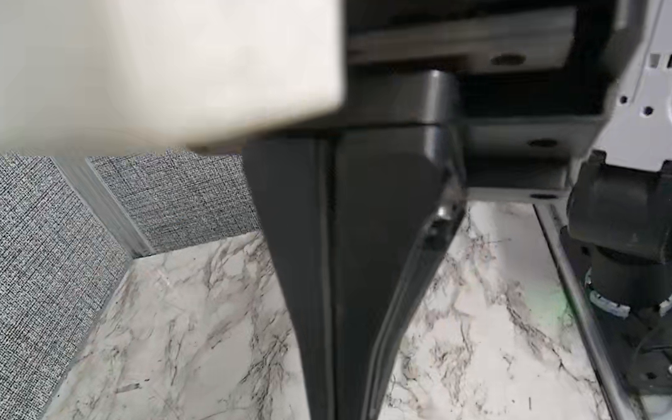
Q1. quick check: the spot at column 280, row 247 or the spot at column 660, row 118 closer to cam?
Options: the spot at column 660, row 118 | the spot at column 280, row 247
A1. the spot at column 280, row 247

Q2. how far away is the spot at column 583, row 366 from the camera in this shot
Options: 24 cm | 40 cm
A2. 40 cm

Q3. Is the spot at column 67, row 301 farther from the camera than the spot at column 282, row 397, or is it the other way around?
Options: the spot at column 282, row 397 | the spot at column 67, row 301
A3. the spot at column 67, row 301

